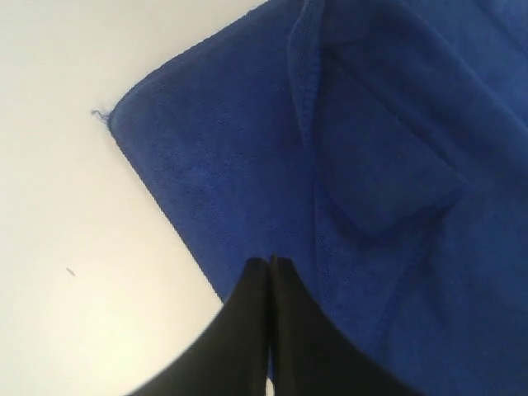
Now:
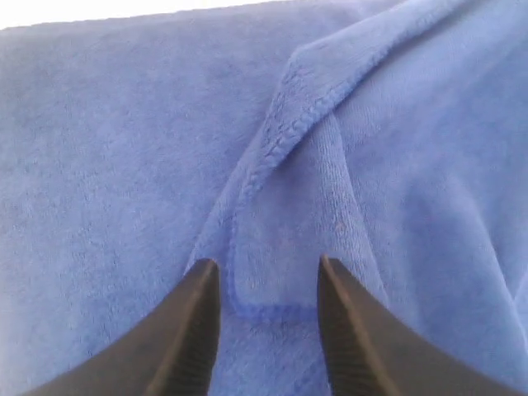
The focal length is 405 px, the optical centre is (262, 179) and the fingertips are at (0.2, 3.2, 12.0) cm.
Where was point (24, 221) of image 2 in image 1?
[210, 197]
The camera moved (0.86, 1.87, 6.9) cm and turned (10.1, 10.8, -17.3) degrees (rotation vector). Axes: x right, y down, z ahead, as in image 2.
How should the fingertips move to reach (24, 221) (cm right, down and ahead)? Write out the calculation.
Match in image 1: (210, 197)
Lens distortion: small
Without the rotation = (210, 197) rotated by (-10.1, -10.8, 17.3) degrees = (114, 242)
Disparity in x = 114 − 24 = 90 px
Pixels from centre = 114 − 262 = -148 px
Depth = (focal length × move right − pixels from centre × move ahead) ÷ disparity = (405 × 0.86 − (-148) × 6.9) ÷ 90 = (348.3 − (-1021.2)) ÷ 90 = 1369.5 ÷ 90 = 15.2 cm
Right of the camera = (x − centre x) × depth ÷ focal length = (24 − 262) × 15.2 ÷ 405 = -8.9 cm
Down from the camera = (y − centre y) × depth ÷ focal length = (221 − 179) × 15.2 ÷ 405 = 1.6 cm
Offset = (right, down, depth) − fingertips = (-8.9, 1.6, 15.2) − (0.2, 3.2, 12.0) = (-9.1, -1.6, 3.2) cm
Between the fingers? no
